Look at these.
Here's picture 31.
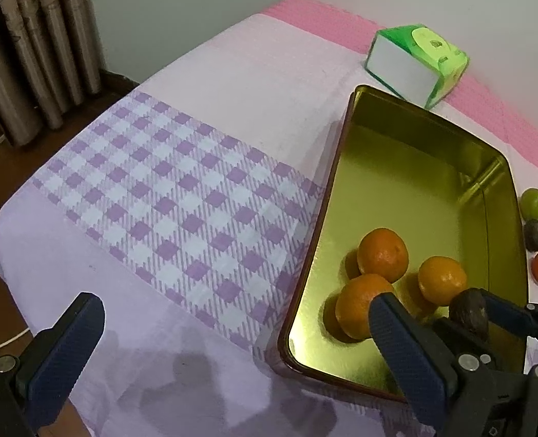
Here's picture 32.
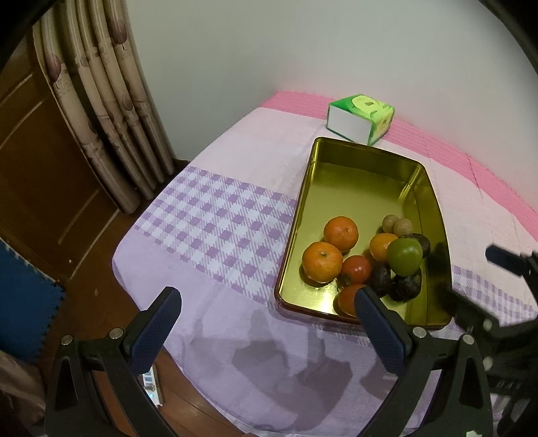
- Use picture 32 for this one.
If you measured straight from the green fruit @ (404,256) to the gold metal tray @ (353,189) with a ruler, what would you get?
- 14.3 centimetres
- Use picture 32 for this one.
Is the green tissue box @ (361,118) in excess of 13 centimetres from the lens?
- yep
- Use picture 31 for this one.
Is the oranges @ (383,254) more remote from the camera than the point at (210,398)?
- yep
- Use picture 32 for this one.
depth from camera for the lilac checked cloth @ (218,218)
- 26.0 centimetres
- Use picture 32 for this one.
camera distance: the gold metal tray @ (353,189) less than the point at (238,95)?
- yep
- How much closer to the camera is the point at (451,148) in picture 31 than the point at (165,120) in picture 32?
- 56.8 centimetres
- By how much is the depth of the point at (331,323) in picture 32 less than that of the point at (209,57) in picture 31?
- 14.2 centimetres
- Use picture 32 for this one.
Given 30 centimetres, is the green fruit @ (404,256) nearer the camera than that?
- yep
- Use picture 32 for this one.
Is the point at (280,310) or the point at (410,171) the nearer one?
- the point at (280,310)
